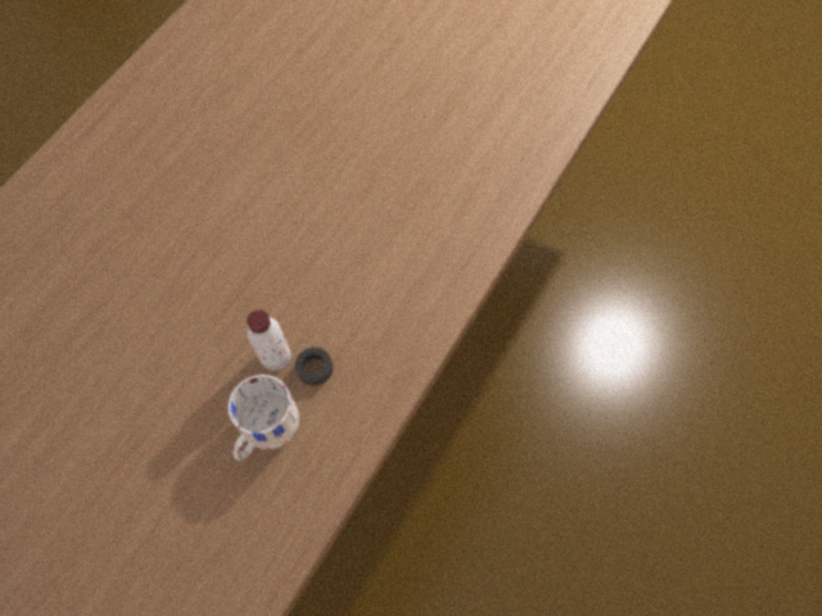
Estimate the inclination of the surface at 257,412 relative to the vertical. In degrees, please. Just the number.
90
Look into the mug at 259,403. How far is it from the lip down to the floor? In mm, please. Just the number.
64
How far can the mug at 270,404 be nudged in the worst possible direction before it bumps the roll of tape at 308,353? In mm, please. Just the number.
31
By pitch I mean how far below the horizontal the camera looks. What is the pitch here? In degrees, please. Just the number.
62
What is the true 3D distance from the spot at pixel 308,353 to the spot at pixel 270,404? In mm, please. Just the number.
90
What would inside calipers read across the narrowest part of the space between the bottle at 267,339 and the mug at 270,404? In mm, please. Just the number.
36
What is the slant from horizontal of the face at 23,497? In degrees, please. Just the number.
0
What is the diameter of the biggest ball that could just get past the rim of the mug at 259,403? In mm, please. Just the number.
79
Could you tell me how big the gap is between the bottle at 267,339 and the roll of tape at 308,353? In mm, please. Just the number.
14
